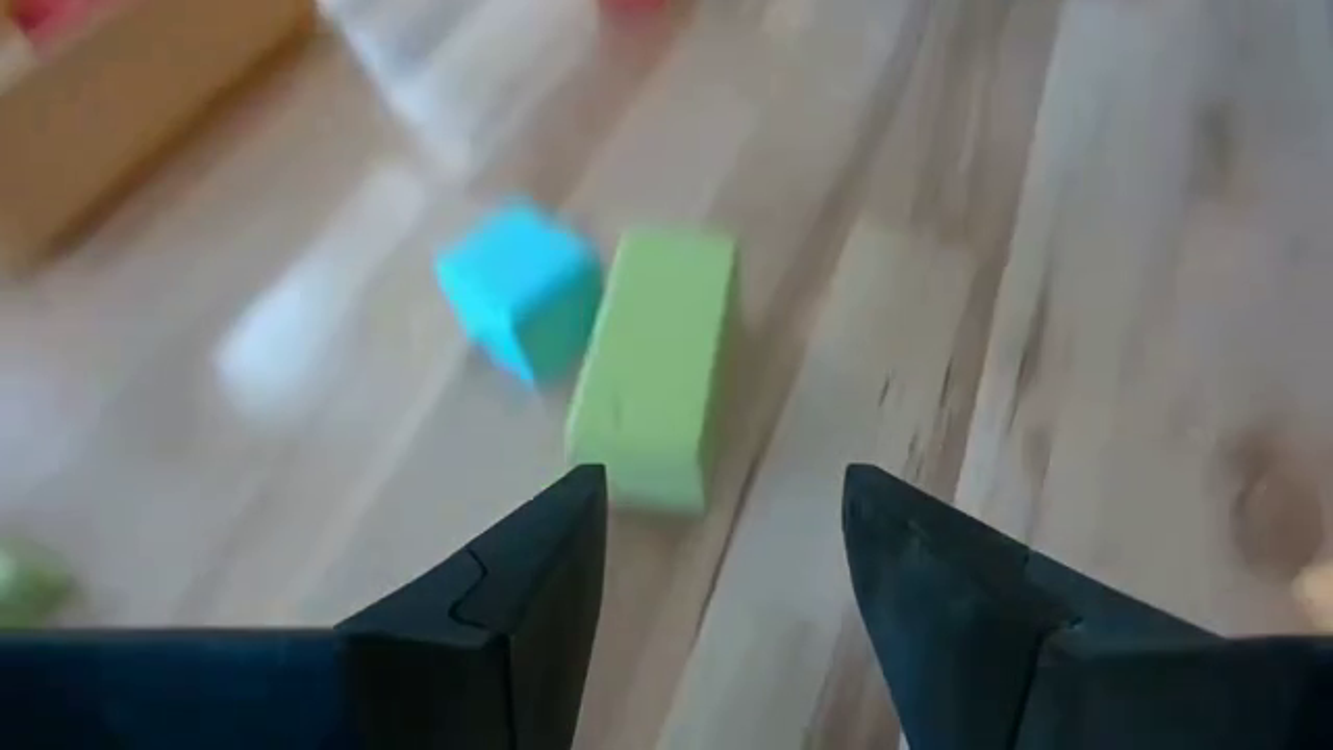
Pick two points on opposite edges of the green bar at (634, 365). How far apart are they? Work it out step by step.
Physical span ≈ 3.0 cm
Edges: (584, 358), (718, 378)
Span in pixels = √((718 - 584)² + (378 - 358)²) = 135 px
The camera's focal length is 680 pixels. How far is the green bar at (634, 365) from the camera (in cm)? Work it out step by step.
Depth = focal length · physical span / span in pixels = 680 · 3.0 / 135 = 15.1 cm
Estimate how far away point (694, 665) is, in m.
0.144
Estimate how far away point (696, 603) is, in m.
0.151
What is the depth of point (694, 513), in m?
0.161
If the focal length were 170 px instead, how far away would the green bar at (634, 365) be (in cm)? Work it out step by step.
Depth = focal length · physical span / span in pixels = 170 · 3.0 / 135 = 3.8 cm
